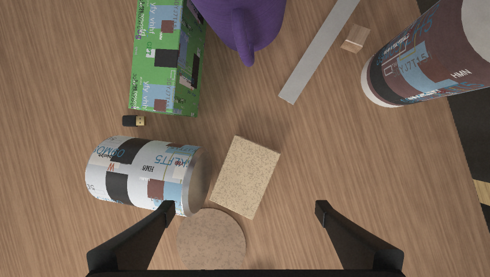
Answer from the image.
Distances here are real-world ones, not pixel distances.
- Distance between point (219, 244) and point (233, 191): 75 mm
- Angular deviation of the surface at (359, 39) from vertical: 90°
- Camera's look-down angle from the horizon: 81°
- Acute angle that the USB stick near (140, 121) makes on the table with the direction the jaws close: 1°
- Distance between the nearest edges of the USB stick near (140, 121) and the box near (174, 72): 22 mm
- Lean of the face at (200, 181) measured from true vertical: 0°
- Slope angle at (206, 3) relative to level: 89°
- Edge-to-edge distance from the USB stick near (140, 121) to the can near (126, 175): 21 mm
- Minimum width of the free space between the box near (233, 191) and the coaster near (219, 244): 13 mm
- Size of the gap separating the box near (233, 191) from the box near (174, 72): 56 mm
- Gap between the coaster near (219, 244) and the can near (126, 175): 17 mm
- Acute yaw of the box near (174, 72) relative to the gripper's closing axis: 84°
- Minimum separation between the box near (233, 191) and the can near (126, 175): 4 mm
